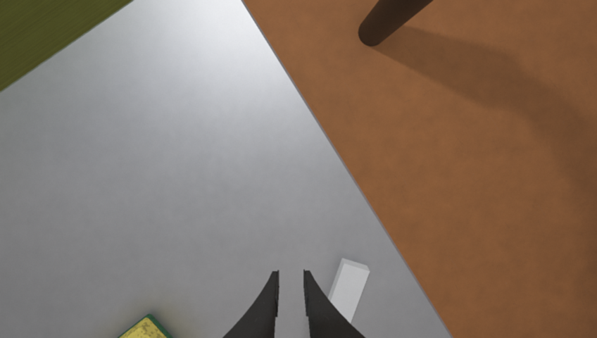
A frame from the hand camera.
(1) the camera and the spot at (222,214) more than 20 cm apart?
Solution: yes
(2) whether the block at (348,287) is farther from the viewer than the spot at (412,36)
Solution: no
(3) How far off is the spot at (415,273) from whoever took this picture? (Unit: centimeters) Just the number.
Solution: 129.7
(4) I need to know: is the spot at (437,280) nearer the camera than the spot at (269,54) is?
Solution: no
